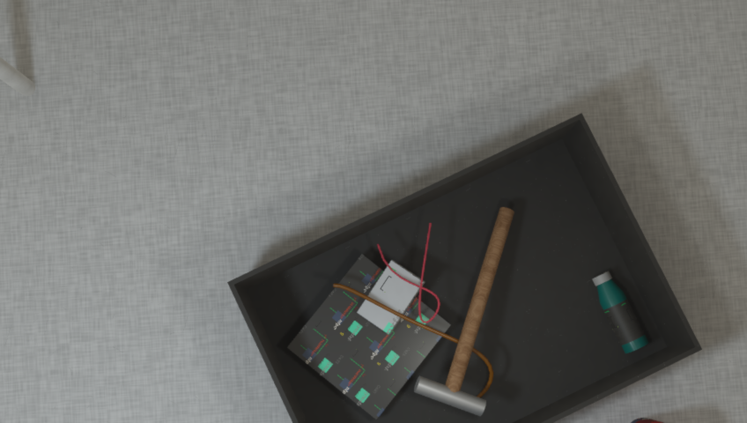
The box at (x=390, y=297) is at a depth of 6.0 feet.
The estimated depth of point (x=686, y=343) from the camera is 5.8 feet.
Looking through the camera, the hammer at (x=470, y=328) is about 5.9 feet away.
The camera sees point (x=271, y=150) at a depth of 6.3 feet.
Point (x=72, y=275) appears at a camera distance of 6.3 feet.
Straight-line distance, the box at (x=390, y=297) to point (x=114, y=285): 1.5 feet.
